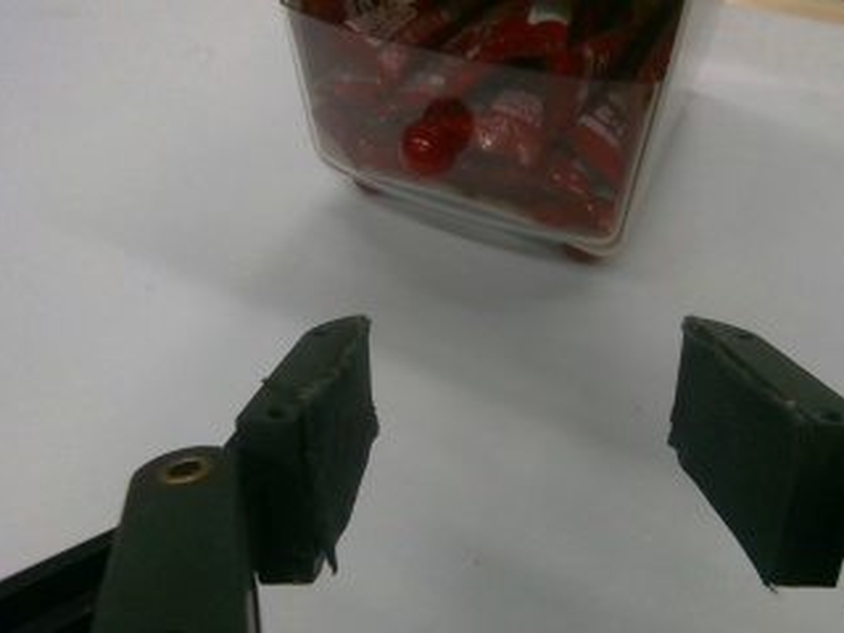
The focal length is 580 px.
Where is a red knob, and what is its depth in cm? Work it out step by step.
Position in the image: (433, 138)
Endpoints: (402, 147), (457, 147)
Apparent size = 457 - 402 = 55 px
True size ≈ 1.7 cm
Depth = focal length * true size / apparent size = 580 * 1.7 / 55 = 17.9 cm
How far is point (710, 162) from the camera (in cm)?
25.7
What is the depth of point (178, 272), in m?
0.216
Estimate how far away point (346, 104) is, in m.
0.196
